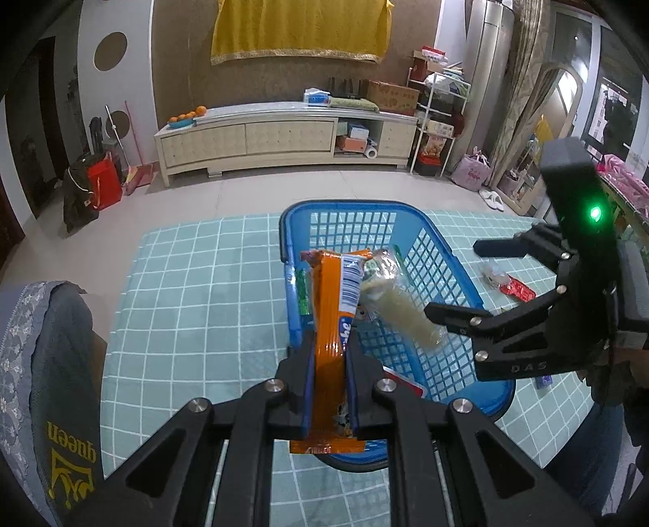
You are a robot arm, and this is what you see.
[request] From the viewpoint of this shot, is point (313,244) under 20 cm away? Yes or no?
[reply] No
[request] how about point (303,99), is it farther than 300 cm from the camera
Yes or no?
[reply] No
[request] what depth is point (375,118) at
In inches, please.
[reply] 52.7 in
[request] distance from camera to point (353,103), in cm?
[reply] 126.7 cm
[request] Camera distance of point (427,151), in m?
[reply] 1.539 m
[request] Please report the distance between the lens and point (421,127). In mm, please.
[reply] 1409 mm
